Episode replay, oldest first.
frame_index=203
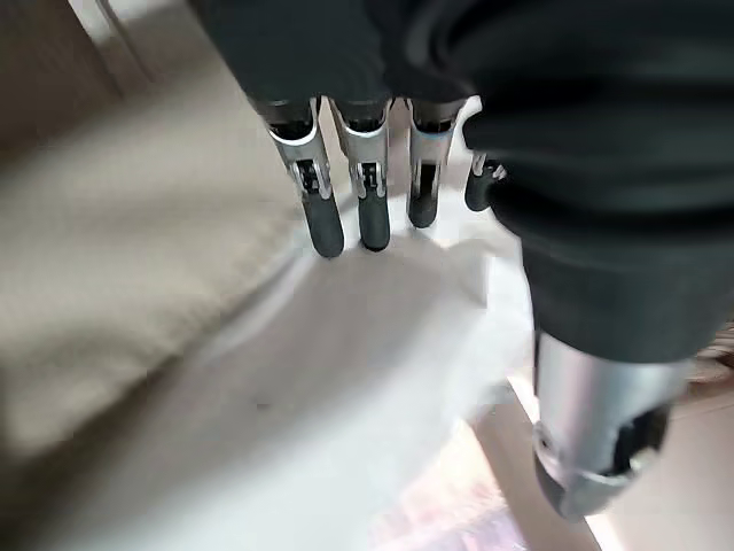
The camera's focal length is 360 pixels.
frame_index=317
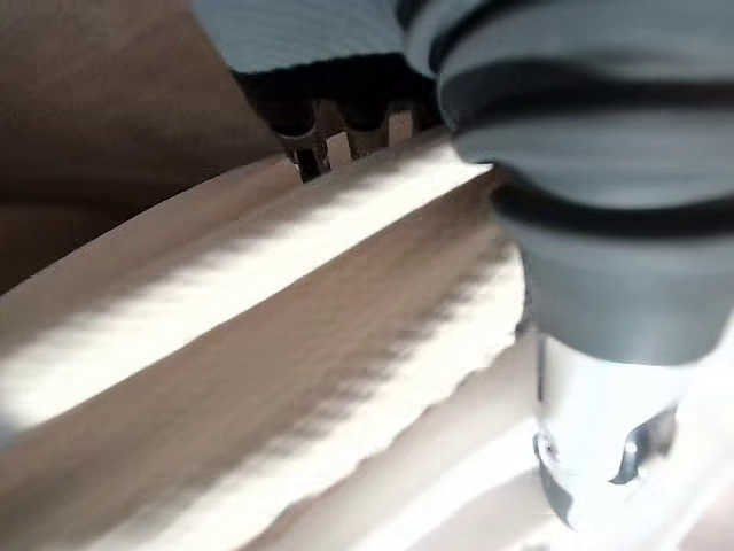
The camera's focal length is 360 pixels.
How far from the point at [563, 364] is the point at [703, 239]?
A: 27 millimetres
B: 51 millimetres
B
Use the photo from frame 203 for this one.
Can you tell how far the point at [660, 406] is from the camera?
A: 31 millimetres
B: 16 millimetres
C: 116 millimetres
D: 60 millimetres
C
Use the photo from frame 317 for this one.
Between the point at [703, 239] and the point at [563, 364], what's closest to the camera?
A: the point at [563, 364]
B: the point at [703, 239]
B
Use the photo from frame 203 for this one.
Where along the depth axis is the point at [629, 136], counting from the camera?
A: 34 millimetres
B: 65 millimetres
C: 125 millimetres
B
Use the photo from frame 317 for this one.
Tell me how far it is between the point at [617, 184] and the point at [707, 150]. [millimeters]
14 millimetres
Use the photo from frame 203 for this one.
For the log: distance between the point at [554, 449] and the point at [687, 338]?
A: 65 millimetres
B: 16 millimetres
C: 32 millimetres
A
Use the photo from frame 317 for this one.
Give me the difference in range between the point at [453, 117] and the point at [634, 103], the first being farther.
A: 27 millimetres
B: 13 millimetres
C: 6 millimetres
A
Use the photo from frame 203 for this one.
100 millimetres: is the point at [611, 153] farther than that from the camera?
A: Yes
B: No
B
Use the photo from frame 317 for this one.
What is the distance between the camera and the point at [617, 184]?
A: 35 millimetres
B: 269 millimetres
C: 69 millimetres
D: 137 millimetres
C
